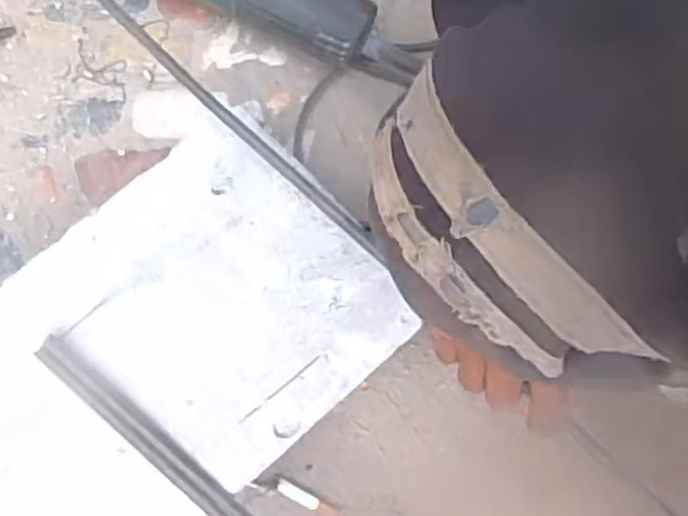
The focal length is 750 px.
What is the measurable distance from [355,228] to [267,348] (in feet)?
0.315

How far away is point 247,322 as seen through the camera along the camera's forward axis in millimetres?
484

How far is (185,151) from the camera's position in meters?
0.501

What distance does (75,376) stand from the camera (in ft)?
1.495

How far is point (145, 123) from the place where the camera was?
0.600 meters

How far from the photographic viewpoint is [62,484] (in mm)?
456

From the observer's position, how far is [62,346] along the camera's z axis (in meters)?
0.456

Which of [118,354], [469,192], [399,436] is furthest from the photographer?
[399,436]

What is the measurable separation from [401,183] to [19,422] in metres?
0.334

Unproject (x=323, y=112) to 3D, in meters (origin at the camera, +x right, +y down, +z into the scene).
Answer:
(-0.017, -0.120, 0.614)

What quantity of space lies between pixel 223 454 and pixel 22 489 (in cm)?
12.5

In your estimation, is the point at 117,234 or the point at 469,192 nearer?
the point at 469,192

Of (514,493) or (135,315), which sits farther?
(514,493)

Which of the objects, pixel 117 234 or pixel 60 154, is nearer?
pixel 117 234

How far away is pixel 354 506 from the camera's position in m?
0.566

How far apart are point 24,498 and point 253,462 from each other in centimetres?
14.2

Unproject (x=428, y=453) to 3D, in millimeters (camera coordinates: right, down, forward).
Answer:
(62, 146, 578)

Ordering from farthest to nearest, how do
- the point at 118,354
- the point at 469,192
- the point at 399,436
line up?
the point at 399,436, the point at 118,354, the point at 469,192

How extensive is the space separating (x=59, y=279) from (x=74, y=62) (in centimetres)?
22.3

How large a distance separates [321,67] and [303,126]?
5.2 centimetres

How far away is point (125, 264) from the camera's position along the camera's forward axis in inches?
18.80

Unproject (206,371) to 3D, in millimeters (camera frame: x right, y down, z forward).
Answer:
(-88, 72, 475)

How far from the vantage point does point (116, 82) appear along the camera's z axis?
604mm
